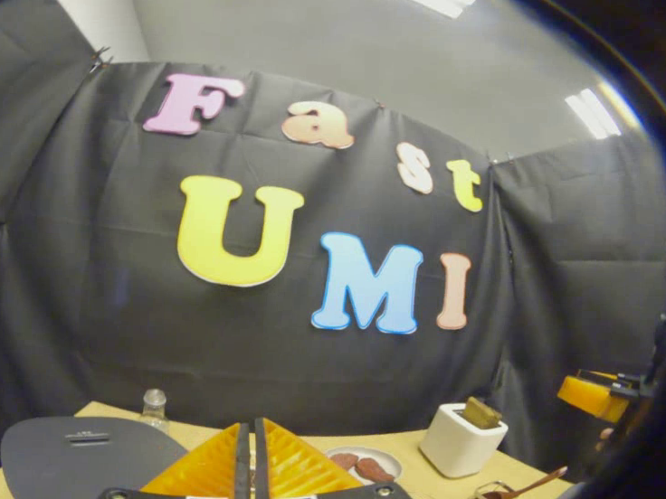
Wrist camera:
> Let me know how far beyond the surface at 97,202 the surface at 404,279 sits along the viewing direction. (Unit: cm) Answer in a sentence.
Depth-wise, the surface at 404,279 exceeds the surface at 97,202 by 38.8 cm.
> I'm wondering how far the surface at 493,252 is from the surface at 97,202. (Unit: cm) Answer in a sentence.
A string stretched from the surface at 97,202 to the surface at 493,252 would measure 156.8 cm.
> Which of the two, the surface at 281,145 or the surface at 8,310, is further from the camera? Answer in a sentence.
Between the surface at 281,145 and the surface at 8,310, the greater distance from the camera belongs to the surface at 281,145.
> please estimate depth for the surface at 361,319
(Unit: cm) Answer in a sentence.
Measured from the camera, the surface at 361,319 is 90.3 cm away.
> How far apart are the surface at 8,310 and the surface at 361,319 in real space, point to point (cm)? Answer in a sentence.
The surface at 361,319 lies at a distance from the surface at 8,310 of about 108.4 cm.
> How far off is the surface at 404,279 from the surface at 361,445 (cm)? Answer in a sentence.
The distance separating the surface at 361,445 and the surface at 404,279 is roughly 62.5 cm.
